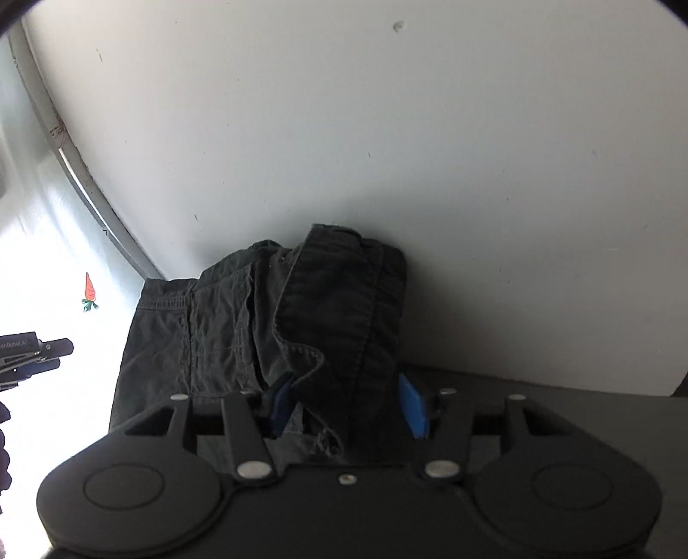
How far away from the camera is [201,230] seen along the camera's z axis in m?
0.365

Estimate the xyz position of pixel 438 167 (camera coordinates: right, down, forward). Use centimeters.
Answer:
(5.2, -7.7, 17.6)

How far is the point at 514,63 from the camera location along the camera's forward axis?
0.107 meters

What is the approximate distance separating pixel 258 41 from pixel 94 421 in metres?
0.601

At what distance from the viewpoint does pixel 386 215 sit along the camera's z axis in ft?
0.735

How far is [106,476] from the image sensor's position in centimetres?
4.2

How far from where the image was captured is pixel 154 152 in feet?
0.952

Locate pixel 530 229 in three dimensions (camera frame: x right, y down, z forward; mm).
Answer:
(111, -42, 174)

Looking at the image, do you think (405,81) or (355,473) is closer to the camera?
(355,473)

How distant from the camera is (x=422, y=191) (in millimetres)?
195

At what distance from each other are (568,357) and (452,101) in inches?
9.03

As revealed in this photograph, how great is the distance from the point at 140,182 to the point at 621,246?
0.515 m

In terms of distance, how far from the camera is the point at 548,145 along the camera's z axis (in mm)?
130

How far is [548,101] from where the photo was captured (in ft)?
0.368

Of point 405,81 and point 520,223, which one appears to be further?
point 520,223

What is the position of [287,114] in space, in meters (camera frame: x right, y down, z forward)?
(-0.044, -0.126, 0.193)

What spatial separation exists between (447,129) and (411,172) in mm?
40

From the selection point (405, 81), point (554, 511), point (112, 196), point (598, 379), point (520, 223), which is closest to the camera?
point (554, 511)

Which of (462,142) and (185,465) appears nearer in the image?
(185,465)

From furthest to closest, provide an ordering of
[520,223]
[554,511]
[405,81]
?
[520,223], [405,81], [554,511]

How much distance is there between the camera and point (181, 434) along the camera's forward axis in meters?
0.068

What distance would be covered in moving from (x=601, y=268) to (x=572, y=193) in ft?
0.192

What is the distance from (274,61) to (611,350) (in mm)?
333
